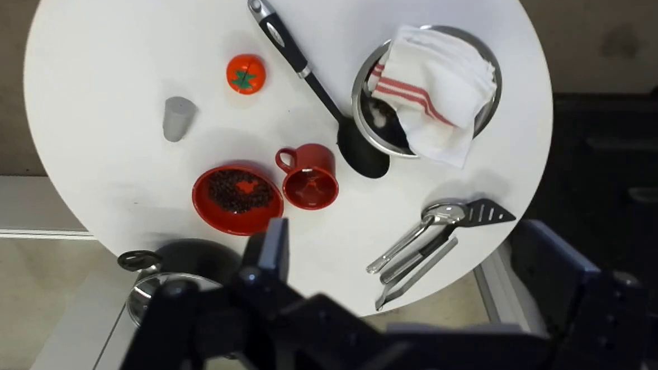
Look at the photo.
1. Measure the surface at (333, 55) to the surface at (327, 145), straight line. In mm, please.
The segment joining the surface at (333, 55) and the surface at (327, 145) has a length of 161 millimeters.
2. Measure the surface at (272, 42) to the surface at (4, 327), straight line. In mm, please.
The segment joining the surface at (272, 42) and the surface at (4, 327) has a length of 2328 millimeters.
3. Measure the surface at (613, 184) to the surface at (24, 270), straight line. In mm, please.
The segment joining the surface at (613, 184) and the surface at (24, 270) has a length of 2190 millimeters.
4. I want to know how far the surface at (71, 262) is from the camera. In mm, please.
The surface at (71, 262) lies at roughly 1713 millimeters from the camera.
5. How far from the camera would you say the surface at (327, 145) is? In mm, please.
From where the picture was taken, the surface at (327, 145) is about 714 millimeters away.
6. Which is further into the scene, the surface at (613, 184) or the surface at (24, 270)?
From the camera's viewpoint, the farther of the surface at (613, 184) and the surface at (24, 270) is the surface at (24, 270).
